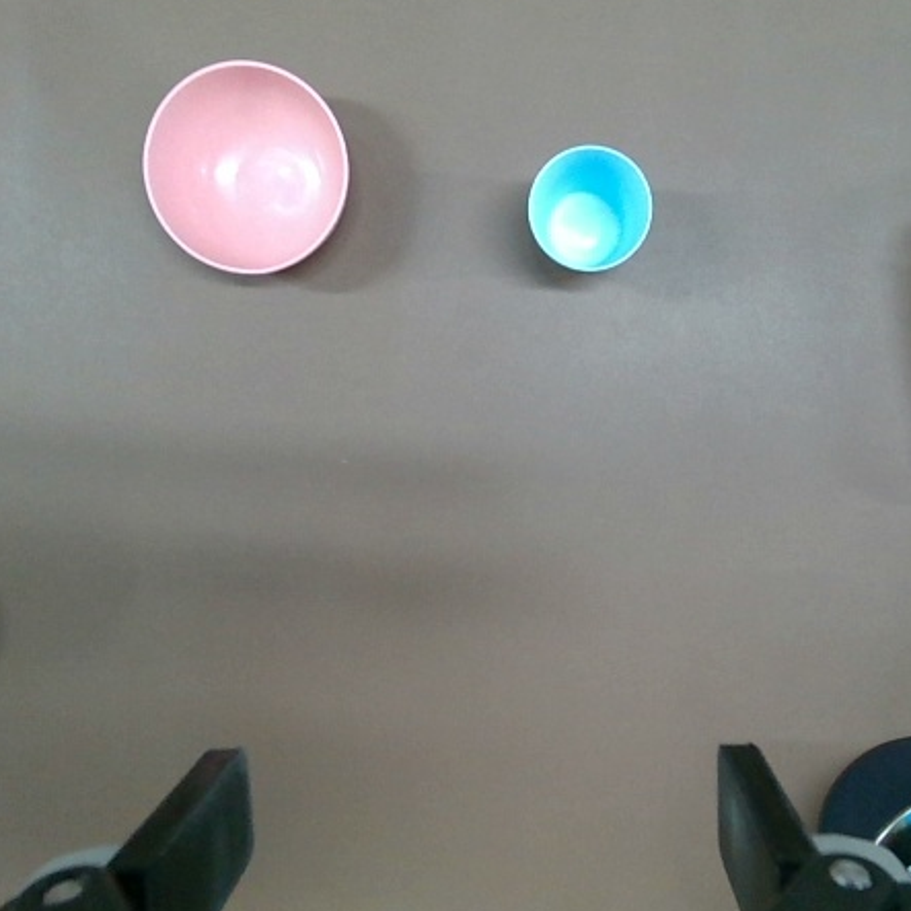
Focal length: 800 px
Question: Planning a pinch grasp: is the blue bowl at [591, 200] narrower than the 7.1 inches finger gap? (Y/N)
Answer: Y

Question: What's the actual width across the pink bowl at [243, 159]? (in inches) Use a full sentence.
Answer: Measured across, the pink bowl at [243, 159] comes to 5.3 inches.

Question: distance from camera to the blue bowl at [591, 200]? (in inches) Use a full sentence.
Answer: By my estimate, the blue bowl at [591, 200] is 21.8 inches from the camera.

